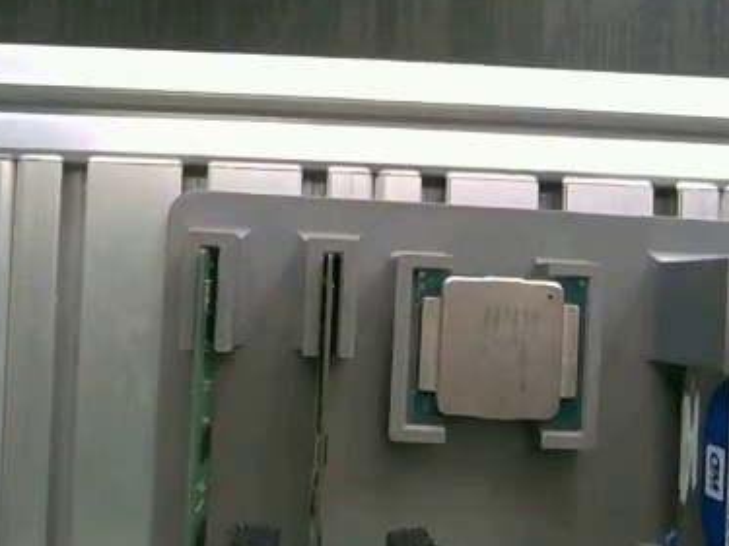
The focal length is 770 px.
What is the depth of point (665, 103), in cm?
26.1
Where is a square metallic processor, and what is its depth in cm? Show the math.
Pixel: (498, 323)
Edges: (497, 419), (502, 279)
Apparent span = sqrt((502 - 497)**2 + (419 - 279)**2) = 140 px
True span ~ 4.3 cm
Depth = focal length * true span / apparent span = 770 * 4.3 / 140 = 23.6 cm
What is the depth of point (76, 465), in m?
0.247
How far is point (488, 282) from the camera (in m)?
0.235
